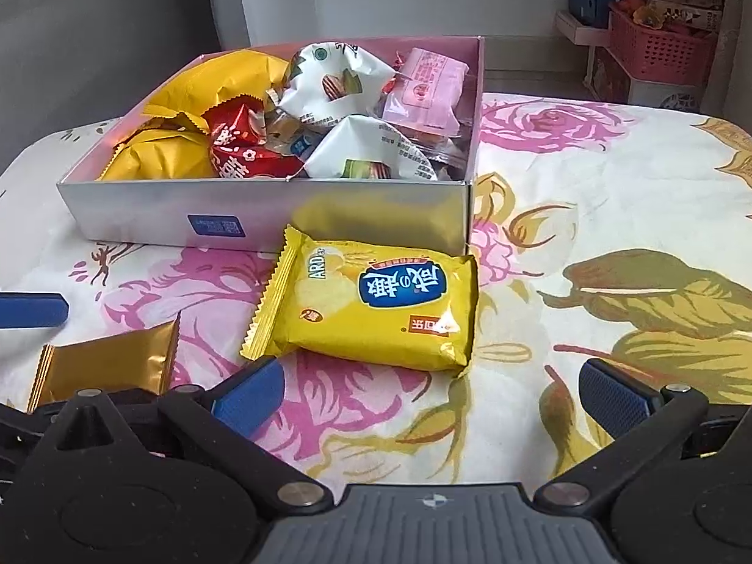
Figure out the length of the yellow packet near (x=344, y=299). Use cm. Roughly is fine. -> 8 cm
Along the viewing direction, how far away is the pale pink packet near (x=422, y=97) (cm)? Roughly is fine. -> 22 cm
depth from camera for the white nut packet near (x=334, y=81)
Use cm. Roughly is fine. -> 23 cm
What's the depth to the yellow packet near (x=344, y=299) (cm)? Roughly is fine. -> 17 cm
